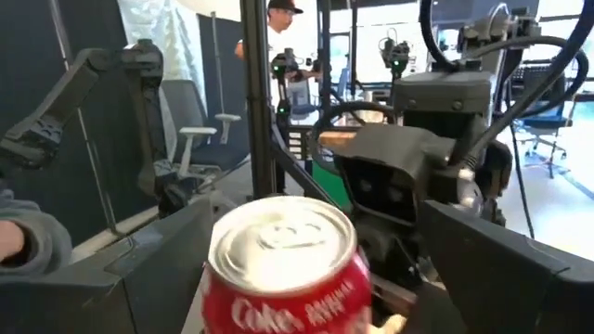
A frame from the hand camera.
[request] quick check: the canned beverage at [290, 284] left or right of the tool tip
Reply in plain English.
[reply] The canned beverage at [290, 284] is positioned to the gripper's left.
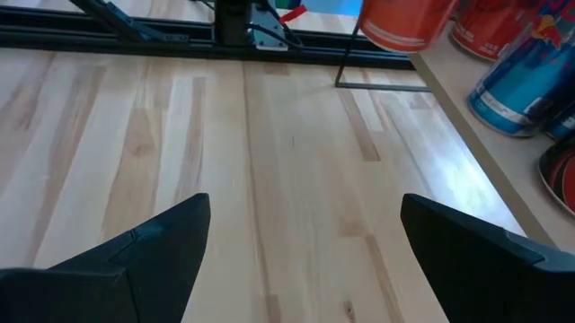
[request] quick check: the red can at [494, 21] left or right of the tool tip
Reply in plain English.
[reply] The red can at [494, 21] is positioned to the gripper's right.
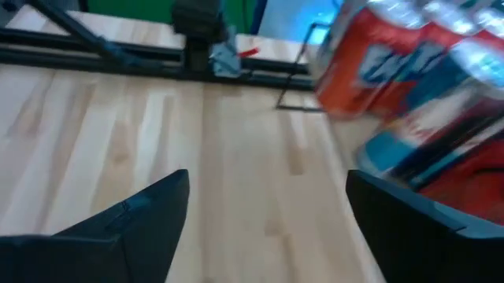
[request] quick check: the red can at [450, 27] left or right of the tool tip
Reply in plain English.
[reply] The red can at [450, 27] is positioned to the gripper's right.
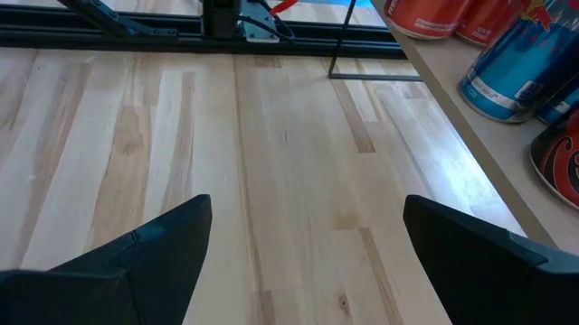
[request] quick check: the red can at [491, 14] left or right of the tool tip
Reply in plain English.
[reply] The red can at [491, 14] is positioned to the gripper's right.
